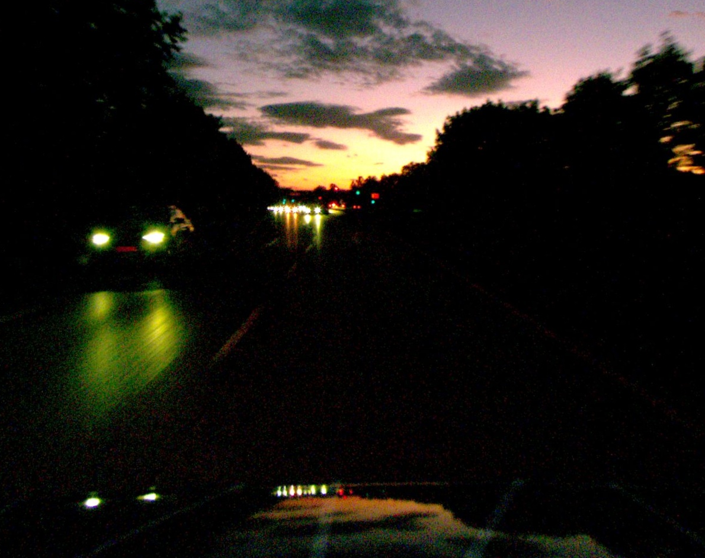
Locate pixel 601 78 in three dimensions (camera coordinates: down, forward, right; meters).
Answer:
(-12.85, 33.75, 15.86)

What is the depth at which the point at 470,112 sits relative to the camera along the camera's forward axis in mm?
60907

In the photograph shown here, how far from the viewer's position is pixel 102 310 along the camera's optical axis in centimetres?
890

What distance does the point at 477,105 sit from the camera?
6100cm

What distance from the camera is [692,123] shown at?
93.9 feet

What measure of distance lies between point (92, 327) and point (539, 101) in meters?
51.7

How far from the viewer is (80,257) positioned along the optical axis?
18398mm

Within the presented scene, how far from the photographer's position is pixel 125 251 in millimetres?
12662

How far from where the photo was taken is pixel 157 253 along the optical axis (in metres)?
13.0

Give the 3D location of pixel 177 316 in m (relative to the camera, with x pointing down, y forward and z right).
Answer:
(0.56, 8.33, -2.71)

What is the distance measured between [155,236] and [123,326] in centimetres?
597

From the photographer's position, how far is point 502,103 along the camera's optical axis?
58623 millimetres

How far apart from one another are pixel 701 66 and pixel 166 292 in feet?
106

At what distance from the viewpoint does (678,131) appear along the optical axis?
95.0 feet

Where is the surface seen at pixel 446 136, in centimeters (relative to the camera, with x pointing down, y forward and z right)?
(-1707, 6334, 1113)
